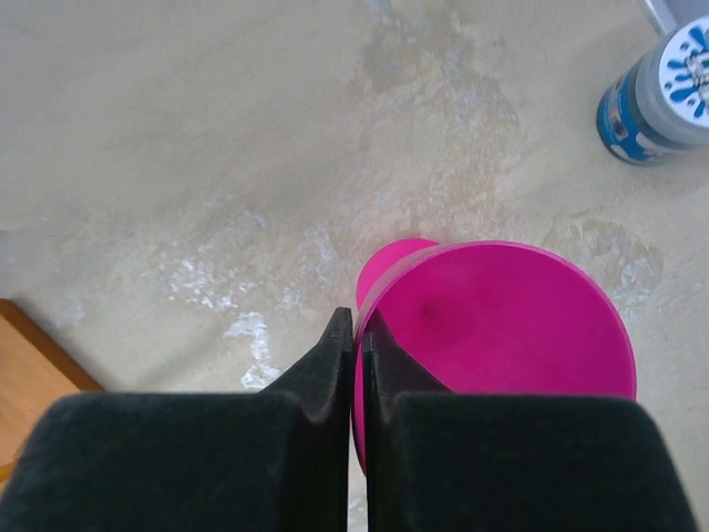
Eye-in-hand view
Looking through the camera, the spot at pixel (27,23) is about 335 millimeters away.
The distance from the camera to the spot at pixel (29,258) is 335 millimeters.
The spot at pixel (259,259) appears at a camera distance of 317 millimeters.
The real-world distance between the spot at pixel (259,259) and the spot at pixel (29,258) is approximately 186 millimeters.
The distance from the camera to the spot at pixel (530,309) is 157 millimeters.
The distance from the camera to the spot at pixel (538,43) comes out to 297 millimeters.
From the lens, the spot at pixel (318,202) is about 312 millimeters away.
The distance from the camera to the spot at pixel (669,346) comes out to 289 millimeters.
